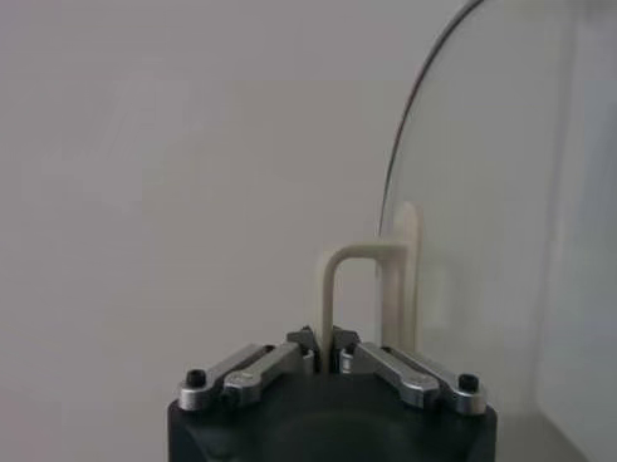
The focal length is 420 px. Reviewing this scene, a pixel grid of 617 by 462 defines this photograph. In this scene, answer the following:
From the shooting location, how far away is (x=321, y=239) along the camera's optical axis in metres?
0.593

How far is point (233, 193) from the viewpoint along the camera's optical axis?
0.600 meters

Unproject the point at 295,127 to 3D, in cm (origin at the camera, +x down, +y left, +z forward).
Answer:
(-14.5, 1.8, 58.3)

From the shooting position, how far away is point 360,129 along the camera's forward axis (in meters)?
0.575

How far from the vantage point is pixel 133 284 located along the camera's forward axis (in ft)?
2.056

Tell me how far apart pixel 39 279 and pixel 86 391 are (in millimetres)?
192

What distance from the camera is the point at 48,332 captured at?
2.111ft

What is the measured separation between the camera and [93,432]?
0.653m

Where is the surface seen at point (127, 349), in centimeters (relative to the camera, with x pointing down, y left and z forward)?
(18.5, 28.2, 63.6)

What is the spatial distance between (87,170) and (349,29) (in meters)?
0.431

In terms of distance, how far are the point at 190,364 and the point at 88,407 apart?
19.0 centimetres

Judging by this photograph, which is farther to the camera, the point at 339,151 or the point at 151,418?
the point at 151,418

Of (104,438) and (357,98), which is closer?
(357,98)

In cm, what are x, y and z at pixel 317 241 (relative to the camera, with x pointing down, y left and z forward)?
(1.5, -1.2, 59.4)

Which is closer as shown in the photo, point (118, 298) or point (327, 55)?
point (327, 55)

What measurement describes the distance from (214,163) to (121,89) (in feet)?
0.584

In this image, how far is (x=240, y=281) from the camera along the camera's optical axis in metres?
0.610

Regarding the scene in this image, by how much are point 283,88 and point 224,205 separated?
185 millimetres

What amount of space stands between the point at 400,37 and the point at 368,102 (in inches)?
3.70

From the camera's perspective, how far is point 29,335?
647 millimetres

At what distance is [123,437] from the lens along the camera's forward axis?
65.0cm
